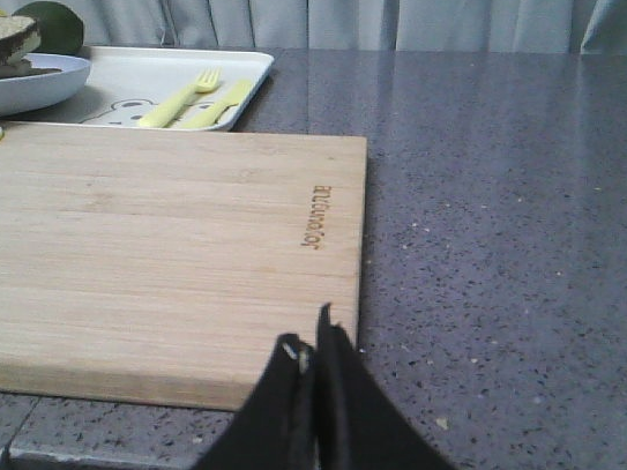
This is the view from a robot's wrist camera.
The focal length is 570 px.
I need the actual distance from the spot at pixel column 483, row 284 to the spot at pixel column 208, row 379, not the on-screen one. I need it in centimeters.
14.1 centimeters.
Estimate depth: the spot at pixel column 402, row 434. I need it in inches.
3.0 inches.
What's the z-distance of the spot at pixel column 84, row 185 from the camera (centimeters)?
32.6 centimeters.
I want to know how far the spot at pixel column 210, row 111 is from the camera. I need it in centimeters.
47.9 centimeters.
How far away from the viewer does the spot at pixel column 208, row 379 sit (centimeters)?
19.6 centimeters.
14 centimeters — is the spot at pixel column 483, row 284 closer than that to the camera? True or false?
False.
